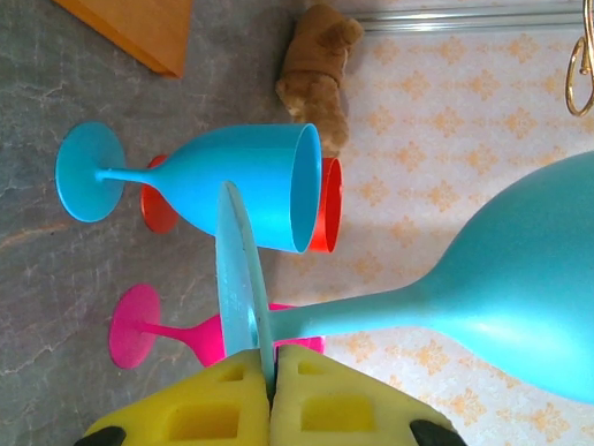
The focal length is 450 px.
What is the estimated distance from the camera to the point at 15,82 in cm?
25.7

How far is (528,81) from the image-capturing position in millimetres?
830

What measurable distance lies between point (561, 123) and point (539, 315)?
84.4cm

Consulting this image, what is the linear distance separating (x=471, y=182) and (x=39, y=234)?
733 mm

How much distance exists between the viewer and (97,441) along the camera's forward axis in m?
0.060

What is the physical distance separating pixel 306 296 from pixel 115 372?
51.9cm

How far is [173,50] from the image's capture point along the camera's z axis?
0.383 metres

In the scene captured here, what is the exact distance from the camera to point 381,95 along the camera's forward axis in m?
0.890

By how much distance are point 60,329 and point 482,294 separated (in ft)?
0.990

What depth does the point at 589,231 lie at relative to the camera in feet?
0.321

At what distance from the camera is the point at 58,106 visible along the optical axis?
29.1 centimetres

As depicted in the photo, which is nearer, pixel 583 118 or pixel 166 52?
pixel 166 52

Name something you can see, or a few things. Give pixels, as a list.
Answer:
- glass [556,294]

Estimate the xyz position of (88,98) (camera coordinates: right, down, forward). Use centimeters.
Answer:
(-15.2, -9.1, 31.8)

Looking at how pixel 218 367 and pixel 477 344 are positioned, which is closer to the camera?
pixel 218 367

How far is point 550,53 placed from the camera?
826 mm

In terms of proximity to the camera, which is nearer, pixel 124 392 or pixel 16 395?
pixel 16 395

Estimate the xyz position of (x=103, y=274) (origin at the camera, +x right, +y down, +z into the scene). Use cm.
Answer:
(-15.5, 4.1, 35.5)
